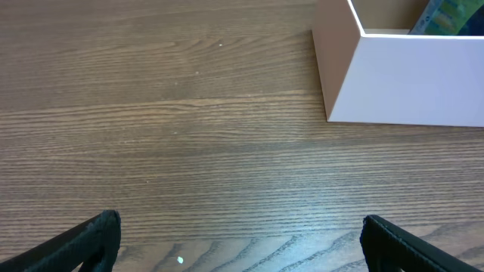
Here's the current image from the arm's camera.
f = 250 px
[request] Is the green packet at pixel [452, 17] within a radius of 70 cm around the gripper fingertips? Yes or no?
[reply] Yes.
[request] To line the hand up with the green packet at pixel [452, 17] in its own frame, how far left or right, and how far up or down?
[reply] Right 22.4 cm / up 7.2 cm.
